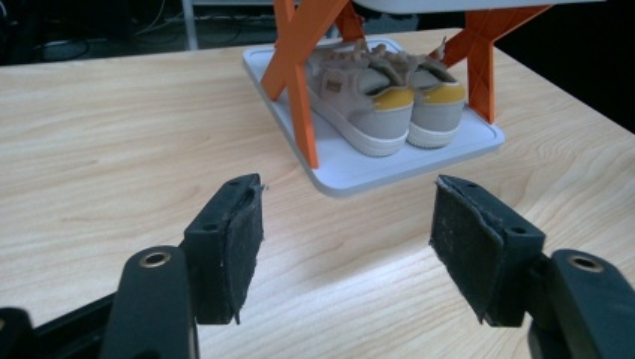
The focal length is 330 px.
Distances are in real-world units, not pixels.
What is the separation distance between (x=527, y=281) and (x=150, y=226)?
249 millimetres

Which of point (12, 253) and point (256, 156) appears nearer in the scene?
point (12, 253)

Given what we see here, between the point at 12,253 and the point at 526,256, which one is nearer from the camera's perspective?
the point at 526,256

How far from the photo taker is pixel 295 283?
23.3cm

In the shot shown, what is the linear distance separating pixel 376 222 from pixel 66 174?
26.3 cm

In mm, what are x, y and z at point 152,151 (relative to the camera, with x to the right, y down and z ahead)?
(-153, -26, 298)

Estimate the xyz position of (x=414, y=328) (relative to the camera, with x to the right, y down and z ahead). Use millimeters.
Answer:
(66, 102, 223)

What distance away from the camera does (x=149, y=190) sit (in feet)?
0.884

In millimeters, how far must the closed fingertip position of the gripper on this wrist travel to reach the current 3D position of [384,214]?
182

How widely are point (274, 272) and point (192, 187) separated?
106mm

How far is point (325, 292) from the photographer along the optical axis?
232mm

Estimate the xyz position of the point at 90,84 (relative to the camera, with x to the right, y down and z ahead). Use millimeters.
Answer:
(-247, -104, 350)

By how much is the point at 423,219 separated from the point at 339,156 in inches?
3.83

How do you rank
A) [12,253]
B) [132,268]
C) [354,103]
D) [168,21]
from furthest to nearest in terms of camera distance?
[168,21] > [354,103] > [12,253] > [132,268]

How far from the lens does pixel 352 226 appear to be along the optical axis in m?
0.273

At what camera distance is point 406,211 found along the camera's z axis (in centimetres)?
29.3

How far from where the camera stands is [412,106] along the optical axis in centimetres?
31.8

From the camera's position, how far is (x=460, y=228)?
0.083 metres

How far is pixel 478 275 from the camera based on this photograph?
7.5 centimetres

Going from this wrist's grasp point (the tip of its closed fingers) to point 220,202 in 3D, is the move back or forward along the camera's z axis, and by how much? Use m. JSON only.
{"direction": "back", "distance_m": 0.035}

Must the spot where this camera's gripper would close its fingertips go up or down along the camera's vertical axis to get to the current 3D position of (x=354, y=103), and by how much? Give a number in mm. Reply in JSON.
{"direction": "up", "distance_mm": 78}

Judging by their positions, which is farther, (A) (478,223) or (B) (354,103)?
(B) (354,103)

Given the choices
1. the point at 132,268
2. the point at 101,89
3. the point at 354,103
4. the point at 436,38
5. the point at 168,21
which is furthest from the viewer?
the point at 168,21

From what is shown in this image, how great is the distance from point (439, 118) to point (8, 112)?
16.13 inches

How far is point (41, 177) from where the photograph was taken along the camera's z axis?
0.263m

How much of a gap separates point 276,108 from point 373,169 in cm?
12.4

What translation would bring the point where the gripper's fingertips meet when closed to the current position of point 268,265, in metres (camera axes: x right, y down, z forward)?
(-0.046, 0.056, 0.126)
